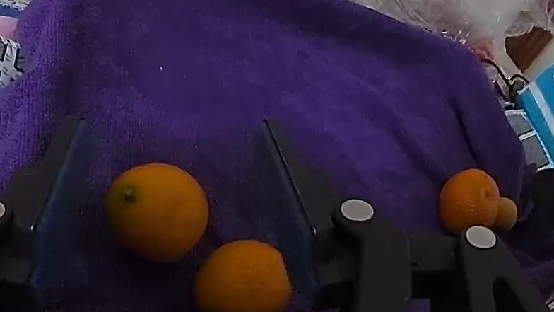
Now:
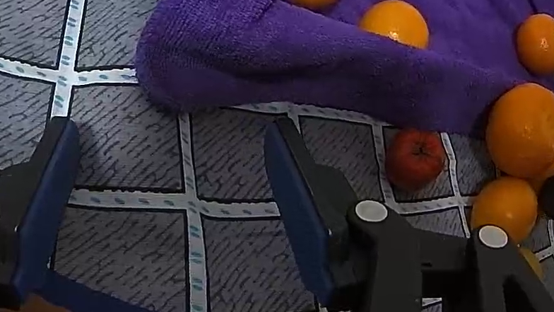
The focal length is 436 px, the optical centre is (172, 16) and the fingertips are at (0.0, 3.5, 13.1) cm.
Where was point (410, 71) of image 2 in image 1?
out of view
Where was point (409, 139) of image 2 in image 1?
out of view
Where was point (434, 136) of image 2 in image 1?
out of view
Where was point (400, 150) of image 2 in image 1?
out of view
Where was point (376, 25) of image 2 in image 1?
[215, 282]
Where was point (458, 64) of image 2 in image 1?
out of view
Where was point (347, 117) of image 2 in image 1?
out of view
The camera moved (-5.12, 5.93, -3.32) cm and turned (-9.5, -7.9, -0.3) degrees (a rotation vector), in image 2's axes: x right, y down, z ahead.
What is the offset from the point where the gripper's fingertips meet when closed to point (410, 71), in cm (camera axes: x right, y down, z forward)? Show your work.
Match in image 1: out of view, so can't triangulate
Depth ≈ 14.0 cm
Right of the camera ≈ 8.6 cm
Down from the camera ≈ 2.0 cm
Offset = (right, down, depth) - fingertips = (8.6, 2.0, 14.0) - (0.0, 3.5, 13.1) = (8.6, -1.5, 0.9) cm
Is that point where the fingertips would close? no
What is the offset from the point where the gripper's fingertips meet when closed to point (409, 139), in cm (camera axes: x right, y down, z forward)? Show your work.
Match in image 1: out of view, so can't triangulate
Depth ≈ 13.9 cm
Right of the camera ≈ 8.7 cm
Down from the camera ≈ 4.5 cm
Offset = (right, down, depth) - fingertips = (8.7, 4.5, 13.9) - (0.0, 3.5, 13.1) = (8.7, 1.0, 0.8) cm
Is that point where the fingertips would close? no
